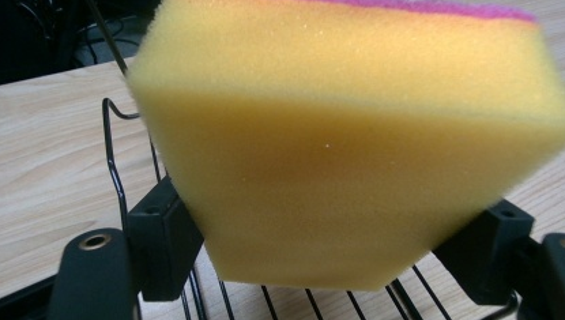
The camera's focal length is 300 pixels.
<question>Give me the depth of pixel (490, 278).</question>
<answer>0.071 metres.</answer>
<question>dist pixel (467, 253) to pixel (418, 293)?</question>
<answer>0.107 metres.</answer>
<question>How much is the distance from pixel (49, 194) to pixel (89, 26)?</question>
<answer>1.741 metres.</answer>
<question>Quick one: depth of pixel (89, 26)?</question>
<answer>1.541 metres.</answer>
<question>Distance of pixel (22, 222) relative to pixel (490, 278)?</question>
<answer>0.252 metres.</answer>
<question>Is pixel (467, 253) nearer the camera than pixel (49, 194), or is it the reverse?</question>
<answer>Pixel (467, 253).</answer>
